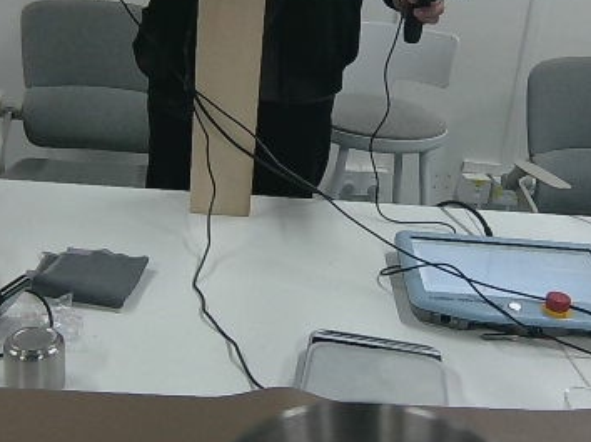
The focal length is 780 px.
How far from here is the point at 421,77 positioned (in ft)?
6.706

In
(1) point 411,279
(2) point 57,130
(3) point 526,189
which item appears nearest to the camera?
(1) point 411,279

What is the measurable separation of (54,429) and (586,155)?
1.875 metres

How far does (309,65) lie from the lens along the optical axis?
57.24 inches

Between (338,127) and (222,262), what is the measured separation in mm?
864

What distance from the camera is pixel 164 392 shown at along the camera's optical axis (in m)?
0.780

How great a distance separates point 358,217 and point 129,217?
1.171 feet

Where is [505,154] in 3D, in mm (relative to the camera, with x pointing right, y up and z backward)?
(706, 226, -2616)

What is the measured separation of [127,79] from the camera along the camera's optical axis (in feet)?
7.318

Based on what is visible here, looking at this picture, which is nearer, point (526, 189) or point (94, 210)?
point (94, 210)

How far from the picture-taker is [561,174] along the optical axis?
209.2 centimetres

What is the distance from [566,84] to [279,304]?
4.635 feet

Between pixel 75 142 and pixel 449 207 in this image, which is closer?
pixel 449 207

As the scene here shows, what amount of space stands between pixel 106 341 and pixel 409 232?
0.471m

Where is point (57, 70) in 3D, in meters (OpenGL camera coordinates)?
(-0.676, 0.427, -2.184)

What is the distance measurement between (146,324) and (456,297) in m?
0.374

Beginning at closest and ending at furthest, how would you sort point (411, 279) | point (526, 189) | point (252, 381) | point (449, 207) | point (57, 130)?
point (252, 381) < point (411, 279) < point (449, 207) < point (526, 189) < point (57, 130)

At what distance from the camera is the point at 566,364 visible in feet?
2.952

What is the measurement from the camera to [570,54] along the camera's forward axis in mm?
2498

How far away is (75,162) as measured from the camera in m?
2.264

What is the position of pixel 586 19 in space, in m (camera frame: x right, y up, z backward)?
(0.931, 0.646, -2.459)

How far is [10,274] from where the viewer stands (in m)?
0.966

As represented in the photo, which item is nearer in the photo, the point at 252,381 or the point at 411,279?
the point at 252,381
